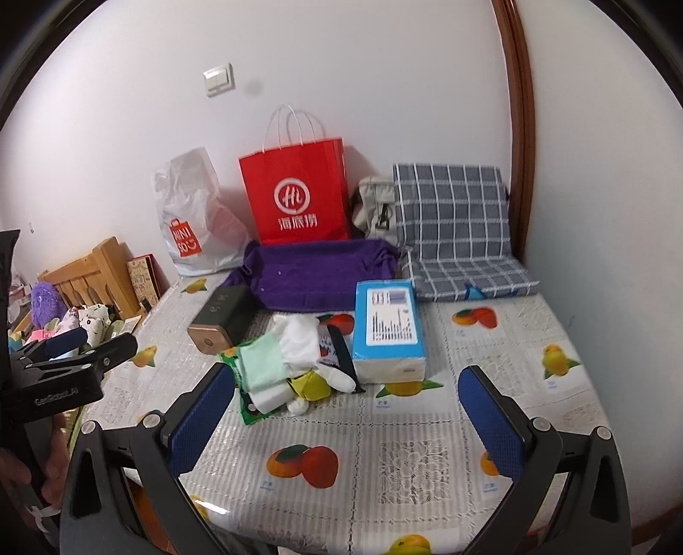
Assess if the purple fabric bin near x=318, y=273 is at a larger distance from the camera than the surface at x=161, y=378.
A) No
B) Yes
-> B
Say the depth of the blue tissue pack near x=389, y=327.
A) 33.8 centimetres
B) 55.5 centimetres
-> A
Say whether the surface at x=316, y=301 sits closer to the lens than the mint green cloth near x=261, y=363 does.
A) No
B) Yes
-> A
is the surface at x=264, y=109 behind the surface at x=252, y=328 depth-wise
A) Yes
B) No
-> A
